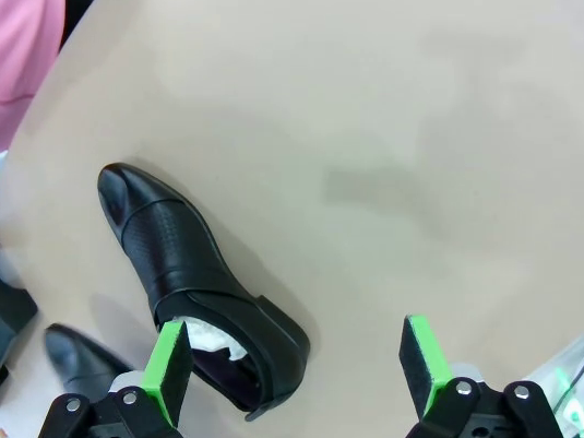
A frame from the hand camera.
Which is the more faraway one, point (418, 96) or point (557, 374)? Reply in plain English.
Ranking point (418, 96) and point (557, 374) by depth, the farther comes out as point (557, 374).
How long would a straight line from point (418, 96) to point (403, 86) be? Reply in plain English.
Taking depth into account, point (418, 96) and point (403, 86) are 15 millimeters apart.
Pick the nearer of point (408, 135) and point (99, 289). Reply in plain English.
Depth-wise, of point (408, 135) and point (99, 289), the nearer is point (408, 135).
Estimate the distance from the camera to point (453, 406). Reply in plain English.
The depth at point (453, 406) is 88 millimeters.
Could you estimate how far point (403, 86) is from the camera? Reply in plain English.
Point (403, 86) is at a depth of 301 millimeters.
